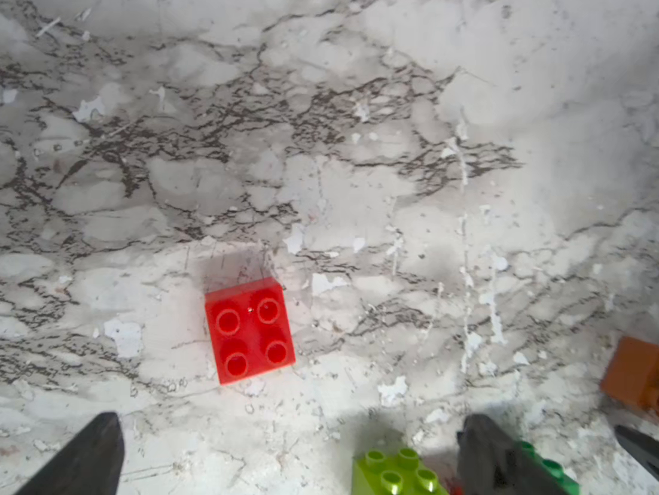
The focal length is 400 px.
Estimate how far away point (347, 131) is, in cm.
19.0
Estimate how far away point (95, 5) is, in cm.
16.9
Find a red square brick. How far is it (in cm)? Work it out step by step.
Position in the image: (248, 331)
Opposite edges: (210, 339), (289, 323)
Span in the image = sqrt((289 - 210)^2 + (339 - 323)^2) = 81 px
Physical span ≈ 3.1 cm
Depth = focal length * physical span / span in the image = 400 * 3.1 / 81 = 15.3 cm
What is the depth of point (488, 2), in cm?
20.7
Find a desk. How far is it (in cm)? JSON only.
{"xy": [267, 21], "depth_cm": 18.3}
